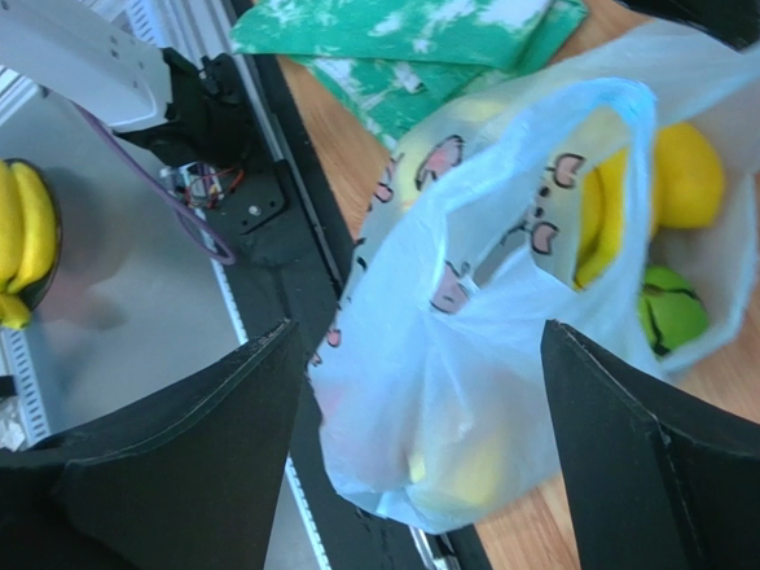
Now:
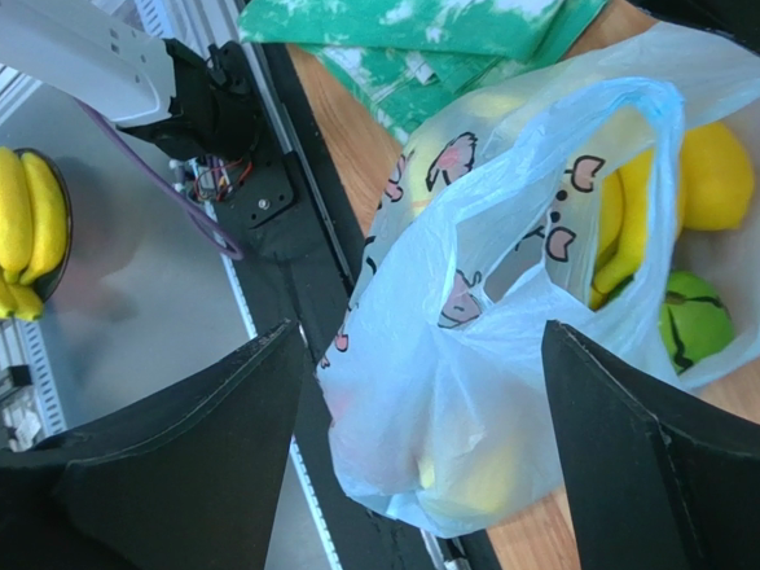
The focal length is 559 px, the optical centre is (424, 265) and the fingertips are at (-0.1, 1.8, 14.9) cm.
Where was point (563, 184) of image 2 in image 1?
[546, 181]
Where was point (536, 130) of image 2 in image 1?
[520, 126]
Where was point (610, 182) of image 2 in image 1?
[589, 179]
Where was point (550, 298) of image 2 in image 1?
[535, 281]
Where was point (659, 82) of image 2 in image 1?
[633, 82]
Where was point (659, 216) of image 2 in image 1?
[635, 207]
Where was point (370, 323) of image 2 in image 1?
[363, 315]
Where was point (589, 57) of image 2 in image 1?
[569, 63]
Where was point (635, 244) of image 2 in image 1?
[613, 238]
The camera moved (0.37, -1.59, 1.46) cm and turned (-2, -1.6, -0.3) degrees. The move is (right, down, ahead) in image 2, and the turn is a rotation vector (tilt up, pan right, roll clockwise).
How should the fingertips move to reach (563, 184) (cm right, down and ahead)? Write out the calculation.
In image 1: (546, 181)
Lens distortion: small
Corrected for the turn = (546, 181) rotated by (2, 1.6, 0.3) degrees = (564, 161)
Shift in y = 161 - 184 = -23 px
Pixels from centre = 161 - 265 = -104 px
Depth = (focal length * move down - pixels from centre * move ahead) / shift = (559 * (-1.59) - (-104) * 1.46) / (-23) = (-888.81 - (-151.84)) / (-23) = -736.97 / (-23) = 32.0 cm
Right of the camera = (x - centre x) * depth / focal length = (563 - 424) * 32.0 / 559 = 8.0 cm
Down from the camera = (y - centre y) * depth / focal length = (184 - 265) * 32.0 / 559 = -4.6 cm
Offset = (right, down, depth) - fingertips = (8.0, -4.6, 32.0) - (-0.1, 1.8, 14.9) = (8.1, -6.4, 17.1) cm
Would closing now pinch that exact spot? no
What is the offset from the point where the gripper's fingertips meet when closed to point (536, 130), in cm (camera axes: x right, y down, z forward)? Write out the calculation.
In image 1: (520, 126)
Lens distortion: small
Corrected for the turn = (520, 126) rotated by (2, 1.6, 0.3) degrees = (538, 105)
Shift in y = 105 - 130 = -25 px
Pixels from centre = 105 - 265 = -160 px
Depth = (focal length * move down - pixels from centre * move ahead) / shift = (559 * (-1.59) - (-160) * 1.46) / (-25) = (-888.81 - (-233.6)) / (-25) = -655.21 / (-25) = 26.2 cm
Right of the camera = (x - centre x) * depth / focal length = (536 - 424) * 26.2 / 559 = 5.2 cm
Down from the camera = (y - centre y) * depth / focal length = (130 - 265) * 26.2 / 559 = -6.3 cm
Offset = (right, down, depth) - fingertips = (5.2, -6.3, 26.2) - (-0.1, 1.8, 14.9) = (5.3, -8.1, 11.3) cm
Would closing now pinch that exact spot? no
